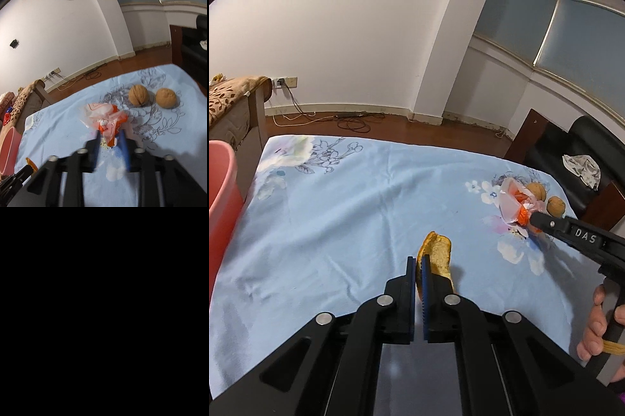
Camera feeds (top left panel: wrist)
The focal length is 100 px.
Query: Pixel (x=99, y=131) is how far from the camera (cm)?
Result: 11.5 cm
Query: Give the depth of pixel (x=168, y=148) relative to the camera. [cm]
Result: 9.9 cm
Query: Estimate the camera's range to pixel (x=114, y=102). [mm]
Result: 187 mm
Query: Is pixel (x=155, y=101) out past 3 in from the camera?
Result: yep
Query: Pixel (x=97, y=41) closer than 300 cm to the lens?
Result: yep
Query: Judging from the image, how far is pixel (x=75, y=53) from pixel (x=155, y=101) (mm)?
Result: 1555 mm
